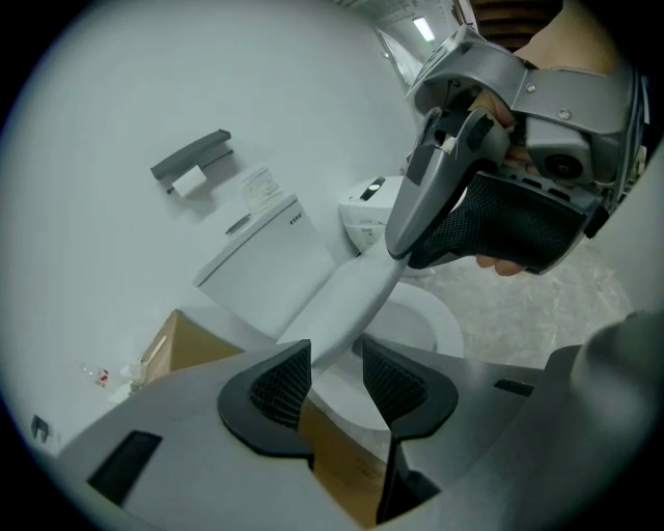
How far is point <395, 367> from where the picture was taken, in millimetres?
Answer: 64 millimetres.
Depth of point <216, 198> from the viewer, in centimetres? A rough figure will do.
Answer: 48 centimetres.
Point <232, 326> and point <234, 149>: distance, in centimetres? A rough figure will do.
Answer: 75 centimetres.
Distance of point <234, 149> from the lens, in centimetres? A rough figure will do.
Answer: 48 centimetres.
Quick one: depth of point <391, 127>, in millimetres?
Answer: 1243 millimetres.
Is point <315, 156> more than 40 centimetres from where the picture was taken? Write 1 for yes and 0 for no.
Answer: 1
